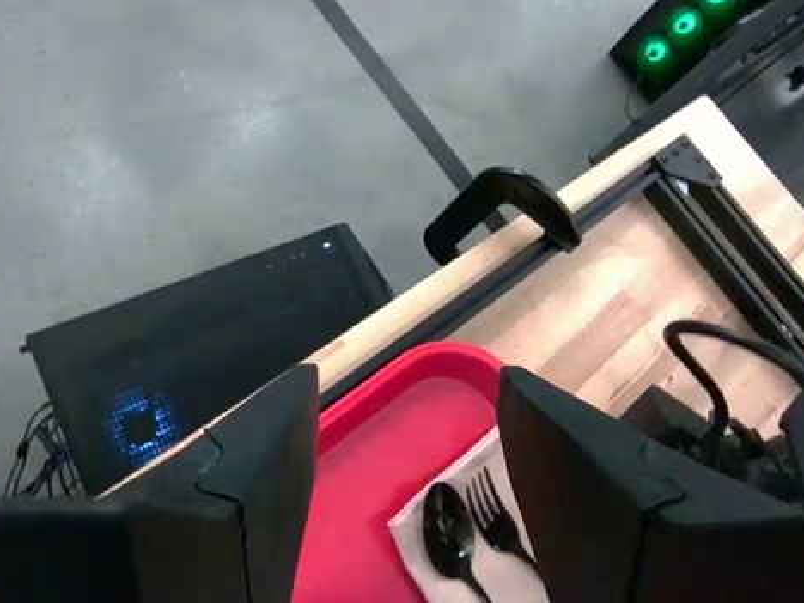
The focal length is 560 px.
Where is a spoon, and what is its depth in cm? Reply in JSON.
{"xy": [449, 524], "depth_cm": 35.1}
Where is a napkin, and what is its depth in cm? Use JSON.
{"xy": [502, 571], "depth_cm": 37.2}
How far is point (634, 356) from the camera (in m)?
0.477
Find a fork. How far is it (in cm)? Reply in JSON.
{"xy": [493, 519], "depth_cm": 38.0}
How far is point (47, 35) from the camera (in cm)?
135.6
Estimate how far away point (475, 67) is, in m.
1.763
